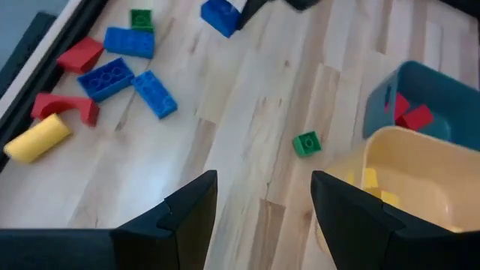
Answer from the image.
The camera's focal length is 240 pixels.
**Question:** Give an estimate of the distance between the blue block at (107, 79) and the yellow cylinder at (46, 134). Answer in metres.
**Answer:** 0.101 m

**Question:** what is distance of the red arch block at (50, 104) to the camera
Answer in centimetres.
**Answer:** 29.2 cm

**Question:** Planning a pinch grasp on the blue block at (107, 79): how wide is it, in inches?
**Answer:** 1.5 in

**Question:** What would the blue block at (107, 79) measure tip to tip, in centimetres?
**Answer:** 6.3 cm

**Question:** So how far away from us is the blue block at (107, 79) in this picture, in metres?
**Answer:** 0.328 m

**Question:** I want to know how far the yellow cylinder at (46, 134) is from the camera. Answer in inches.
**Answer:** 11.1 in

